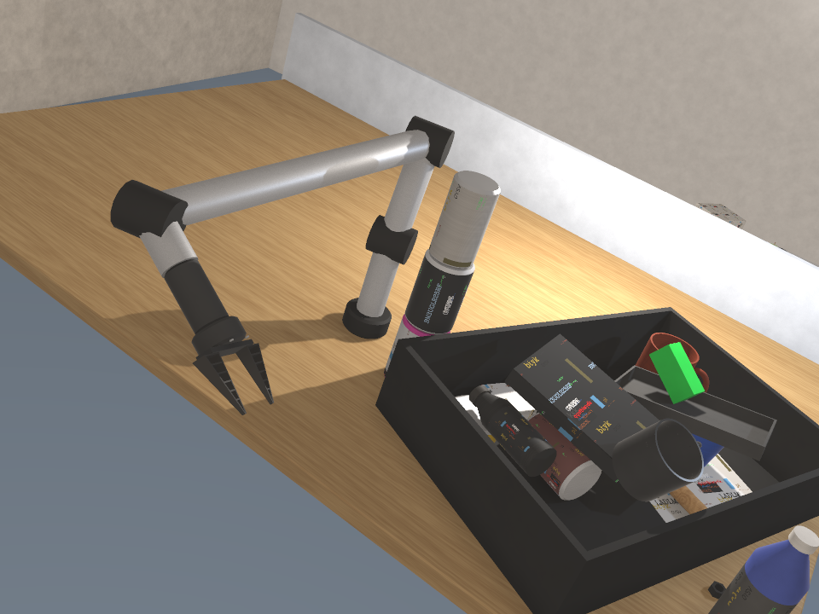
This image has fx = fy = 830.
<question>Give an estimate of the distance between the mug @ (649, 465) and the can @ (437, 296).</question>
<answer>I'd say 360 millimetres.</answer>
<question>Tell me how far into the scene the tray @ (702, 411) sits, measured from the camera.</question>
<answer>Looks like 1282 millimetres.</answer>
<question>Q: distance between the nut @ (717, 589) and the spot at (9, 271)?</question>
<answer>Straight line: 2466 millimetres.</answer>
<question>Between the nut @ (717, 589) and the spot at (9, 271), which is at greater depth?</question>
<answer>The spot at (9, 271).</answer>
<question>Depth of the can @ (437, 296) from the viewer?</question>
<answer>The camera is 1167 millimetres from the can @ (437, 296).</answer>
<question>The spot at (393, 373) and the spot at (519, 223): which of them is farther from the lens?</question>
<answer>the spot at (519, 223)</answer>
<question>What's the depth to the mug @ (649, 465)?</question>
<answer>The depth is 1033 millimetres.</answer>
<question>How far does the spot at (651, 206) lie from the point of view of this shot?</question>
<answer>The depth is 1859 millimetres.</answer>
